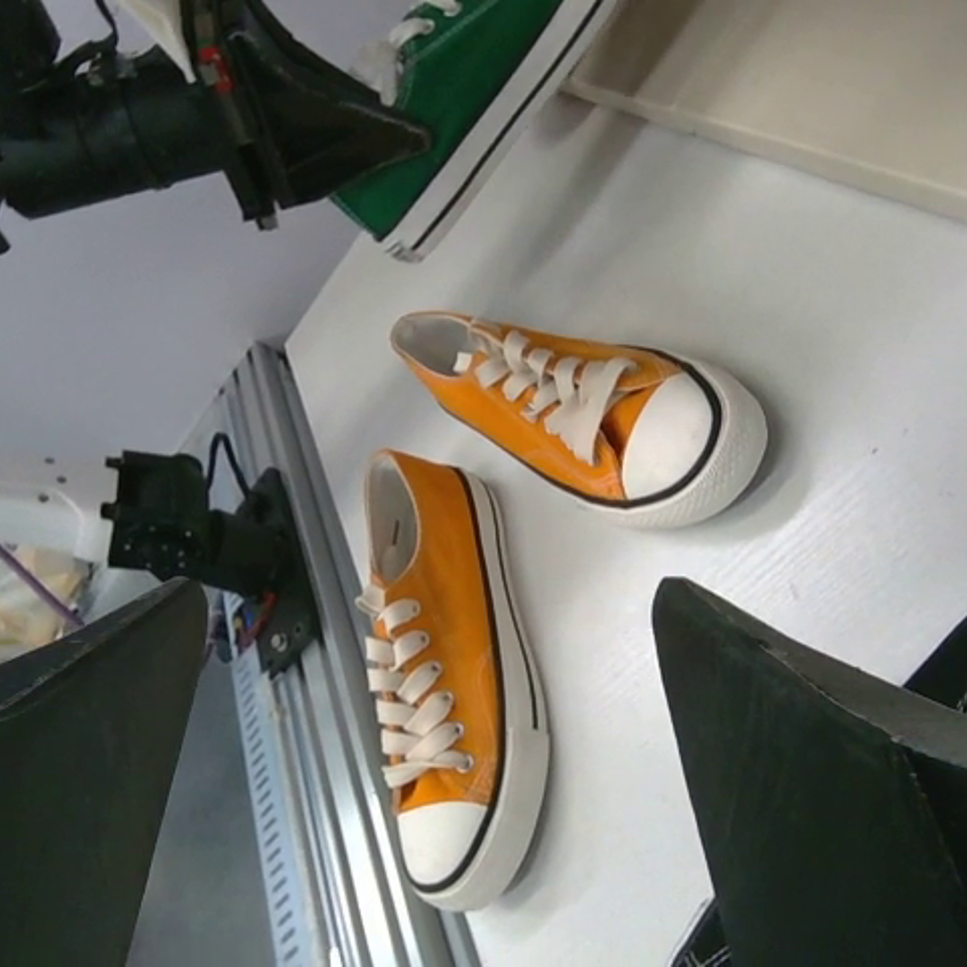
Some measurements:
A vertical partition drawn in the image halfway between the white toe cap at pixel (673, 428) and the orange shoe at pixel (450, 663) splits the picture in two. Which part holds the orange shoe at pixel (450, 663): left or right? Answer: left
After a left-right flip of the image, is the white toe cap at pixel (673, 428) to the left or right of the green shoe at pixel (468, 69)? Answer: left
If this image loads line by line from the bottom up, which of the white toe cap at pixel (673, 428) or the orange shoe at pixel (450, 663) appears on screen first? Answer: the orange shoe
